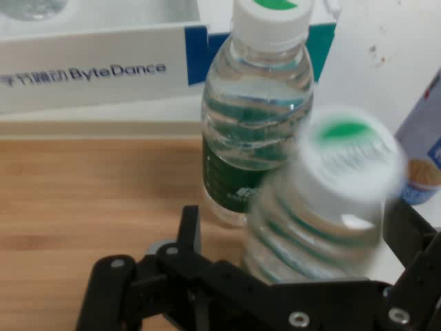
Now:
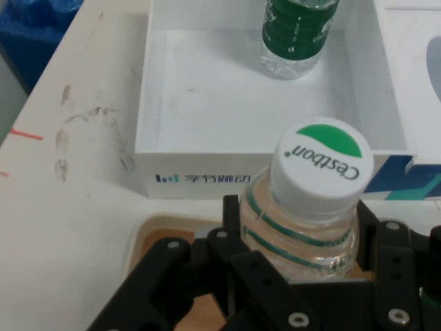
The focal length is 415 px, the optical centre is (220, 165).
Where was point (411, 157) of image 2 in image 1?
[205, 28]
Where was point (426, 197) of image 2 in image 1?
hidden
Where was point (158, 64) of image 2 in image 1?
out of view
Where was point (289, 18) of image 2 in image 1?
out of view
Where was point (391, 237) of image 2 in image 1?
on the gripper
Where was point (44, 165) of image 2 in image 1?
out of view
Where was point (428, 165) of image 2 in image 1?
[223, 36]
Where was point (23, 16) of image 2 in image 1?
out of view
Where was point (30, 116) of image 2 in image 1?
out of view
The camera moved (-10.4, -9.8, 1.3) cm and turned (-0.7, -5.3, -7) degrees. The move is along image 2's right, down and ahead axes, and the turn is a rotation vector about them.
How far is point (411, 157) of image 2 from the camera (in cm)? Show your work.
In image 1: (205, 28)
Lens distortion: small
Without the rotation = (205, 28) rotated by (0.7, 5.3, 7) degrees = (261, 24)
Shift in x = 261 - 411 = -150 px
Pixels from centre = 261 - 220 = 41 px
Depth = (focal length * move right - pixels from centre * move ahead) / shift = (415 * (-10.4) - 41 * 1.3) / (-150) = (-4316 - 53.3) / (-150) = -4369.3 / (-150) = 29.1 cm
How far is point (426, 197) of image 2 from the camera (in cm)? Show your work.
In image 1: hidden, so can't triangulate
Estimated depth ~ 35.8 cm
